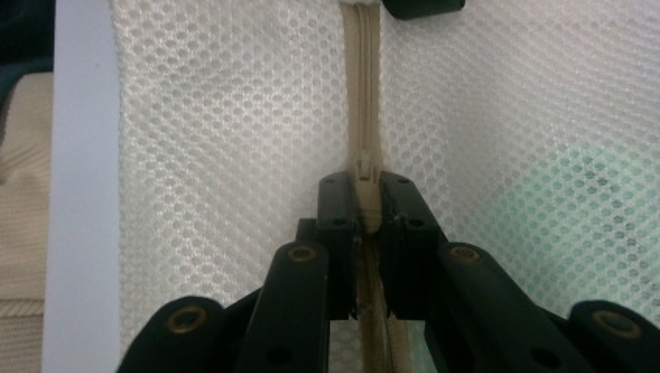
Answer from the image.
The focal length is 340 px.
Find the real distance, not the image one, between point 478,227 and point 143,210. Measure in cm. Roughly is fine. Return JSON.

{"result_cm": 12}

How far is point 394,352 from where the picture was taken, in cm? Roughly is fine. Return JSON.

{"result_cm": 9}

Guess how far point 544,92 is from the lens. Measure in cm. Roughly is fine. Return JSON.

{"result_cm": 13}

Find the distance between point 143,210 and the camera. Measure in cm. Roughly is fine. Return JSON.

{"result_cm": 12}

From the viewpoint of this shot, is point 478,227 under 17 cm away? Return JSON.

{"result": true}

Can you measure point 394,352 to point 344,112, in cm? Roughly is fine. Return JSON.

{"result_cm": 7}

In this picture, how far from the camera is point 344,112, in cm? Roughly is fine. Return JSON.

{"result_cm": 11}

